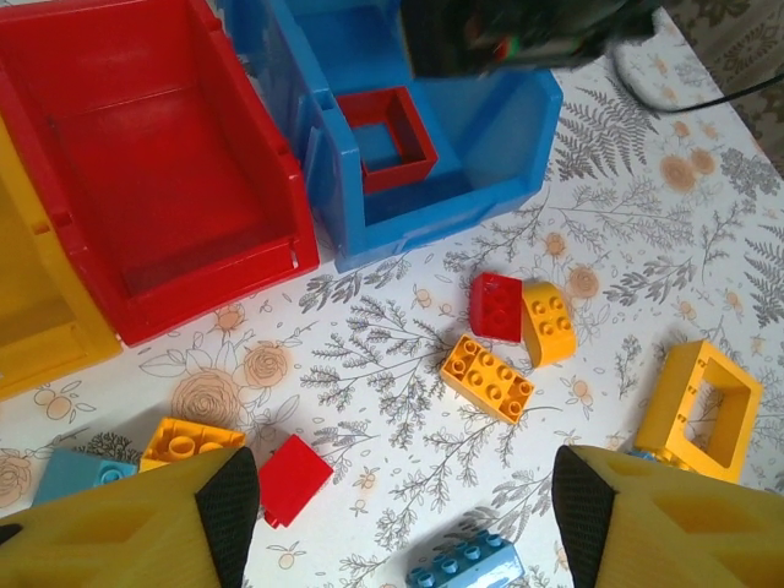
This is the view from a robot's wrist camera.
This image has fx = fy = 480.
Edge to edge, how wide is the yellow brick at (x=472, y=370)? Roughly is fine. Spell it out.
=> thirty-five millimetres
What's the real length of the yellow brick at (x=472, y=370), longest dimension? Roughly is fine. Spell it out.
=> sixty millimetres
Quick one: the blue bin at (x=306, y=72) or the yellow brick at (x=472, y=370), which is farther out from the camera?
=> the yellow brick
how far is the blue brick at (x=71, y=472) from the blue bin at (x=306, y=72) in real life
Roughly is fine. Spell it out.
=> two hundred thirty-seven millimetres
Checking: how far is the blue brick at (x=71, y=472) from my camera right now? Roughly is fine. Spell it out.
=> two hundred forty millimetres
